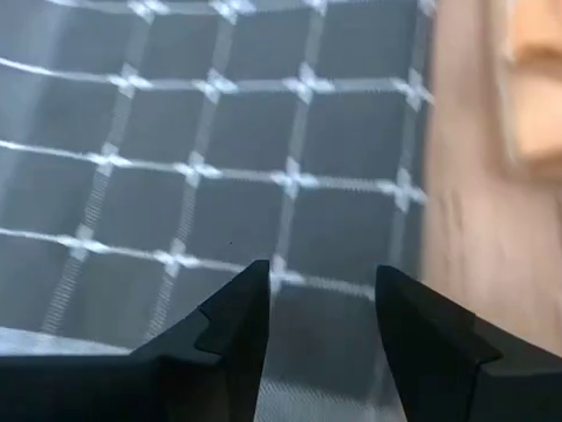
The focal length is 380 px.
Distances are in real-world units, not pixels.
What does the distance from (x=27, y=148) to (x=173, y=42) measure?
0.240ft

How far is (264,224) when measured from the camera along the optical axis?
0.420ft

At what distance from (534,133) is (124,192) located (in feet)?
0.45

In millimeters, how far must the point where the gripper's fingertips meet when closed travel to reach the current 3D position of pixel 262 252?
26

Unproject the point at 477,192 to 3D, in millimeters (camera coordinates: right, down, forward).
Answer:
(60, -6, 115)

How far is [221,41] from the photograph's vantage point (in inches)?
5.84

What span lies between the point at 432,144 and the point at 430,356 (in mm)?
73

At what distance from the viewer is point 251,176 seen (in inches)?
5.25

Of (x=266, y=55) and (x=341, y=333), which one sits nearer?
(x=341, y=333)

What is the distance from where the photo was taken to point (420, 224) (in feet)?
0.39

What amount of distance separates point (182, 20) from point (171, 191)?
0.07 meters

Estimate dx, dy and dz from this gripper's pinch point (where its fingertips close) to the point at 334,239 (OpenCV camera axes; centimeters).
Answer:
(0.4, -1.0, 1.3)

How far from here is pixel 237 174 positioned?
0.14 m

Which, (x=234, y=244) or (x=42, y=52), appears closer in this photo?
(x=234, y=244)

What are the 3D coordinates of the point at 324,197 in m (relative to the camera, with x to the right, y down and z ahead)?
(0.015, -0.004, 0.126)

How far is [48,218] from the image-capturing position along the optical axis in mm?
145

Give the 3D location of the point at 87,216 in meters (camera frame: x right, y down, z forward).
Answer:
(-0.072, 0.002, 0.142)

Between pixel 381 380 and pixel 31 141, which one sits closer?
pixel 381 380

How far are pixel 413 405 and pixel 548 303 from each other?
0.06m

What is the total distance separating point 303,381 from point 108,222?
3.50 inches

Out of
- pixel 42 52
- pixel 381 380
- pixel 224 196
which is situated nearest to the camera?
pixel 381 380

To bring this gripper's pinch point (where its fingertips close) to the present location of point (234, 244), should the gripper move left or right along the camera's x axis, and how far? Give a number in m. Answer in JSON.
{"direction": "left", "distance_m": 0.028}

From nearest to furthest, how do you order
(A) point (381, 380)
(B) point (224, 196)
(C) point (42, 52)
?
(A) point (381, 380) < (B) point (224, 196) < (C) point (42, 52)

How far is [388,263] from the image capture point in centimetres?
11.7

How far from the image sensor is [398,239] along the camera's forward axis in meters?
0.12

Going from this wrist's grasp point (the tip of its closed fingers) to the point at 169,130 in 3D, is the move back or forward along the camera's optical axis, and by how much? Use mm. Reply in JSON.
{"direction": "forward", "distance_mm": 35}

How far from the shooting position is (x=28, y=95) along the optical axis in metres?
0.16
